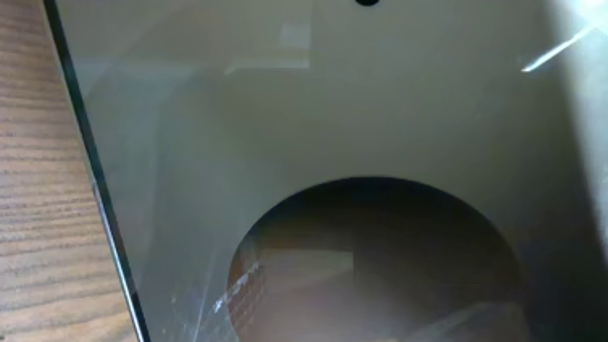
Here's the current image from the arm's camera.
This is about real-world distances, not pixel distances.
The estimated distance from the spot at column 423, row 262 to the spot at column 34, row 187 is 7 in.
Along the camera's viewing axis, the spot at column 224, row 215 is 3 in out.
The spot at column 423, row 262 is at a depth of 3 in.
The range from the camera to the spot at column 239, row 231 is 3 in.
